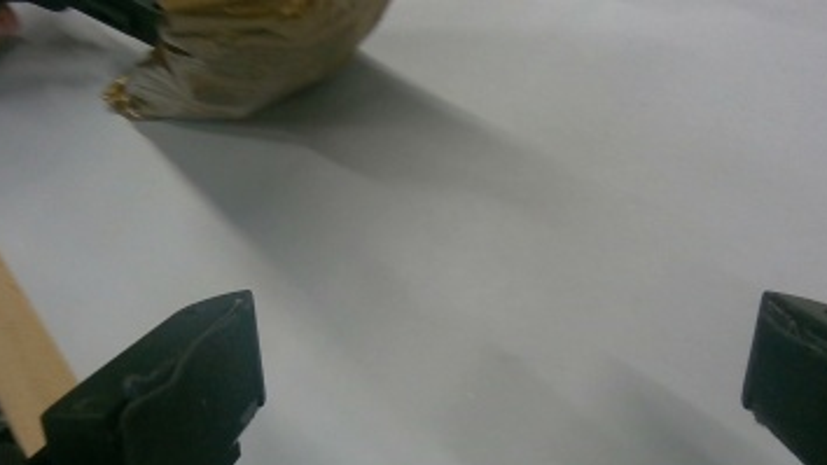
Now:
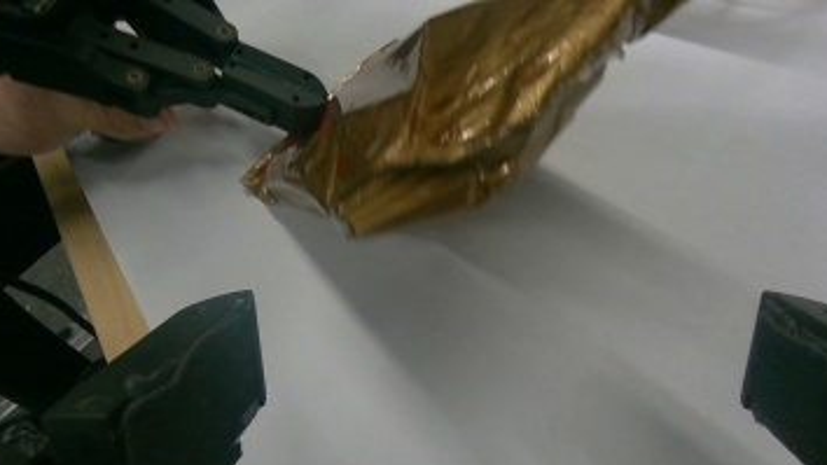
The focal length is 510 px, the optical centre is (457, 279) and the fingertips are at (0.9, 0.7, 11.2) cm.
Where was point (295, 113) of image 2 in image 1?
[156, 20]
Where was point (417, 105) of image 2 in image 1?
out of view
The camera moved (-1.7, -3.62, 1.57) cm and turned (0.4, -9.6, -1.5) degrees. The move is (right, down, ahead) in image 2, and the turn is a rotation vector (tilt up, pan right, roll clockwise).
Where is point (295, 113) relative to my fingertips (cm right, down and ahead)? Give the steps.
Match in image 1: (156, 20)
Lens distortion: small
Corrected for the turn = (156, 20) rotated by (-0.4, 9.6, 1.5) degrees = (269, 38)
Parallax in y = 38 − 113 = -75 px
Pixels from centre = 38 − 279 = -241 px
Depth = (focal length × move down − pixels from centre × move ahead) / parallax = (510 × (-3.62) − (-241) × 1.57) / (-75) = (-1846.2 − (-378.37)) / (-75) = -1467.83 / (-75) = 19.6 cm
Right of the camera = (x − centre x) × depth / focal length = (295 − 457) × 19.6 / 510 = -6.2 cm
Down from the camera = (y − centre y) × depth / focal length = (113 − 279) × 19.6 / 510 = -6.4 cm
From the fingertips = (right, down, depth) − fingertips = (-6.2, -6.4, 19.6) − (0.9, 0.7, 11.2) = (-7.1, -7.1, 8.4) cm
Would the fingertips close on that exact spot? no
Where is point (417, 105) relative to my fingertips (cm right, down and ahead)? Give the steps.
Match in image 1: out of view, so can't triangulate
Depth by eye ≈ 12.0 cm
Right of the camera = (x − centre x) × depth / focal length = (417 − 457) × 12.0 / 510 = -0.9 cm
Down from the camera = (y − centre y) × depth / focal length = (105 − 279) × 12.0 / 510 = -4.1 cm
From the fingertips = (right, down, depth) − fingertips = (-0.9, -4.1, 12.0) − (0.9, 0.7, 11.2) = (-1.8, -4.8, 0.8) cm
Would the fingertips close on that exact spot? no
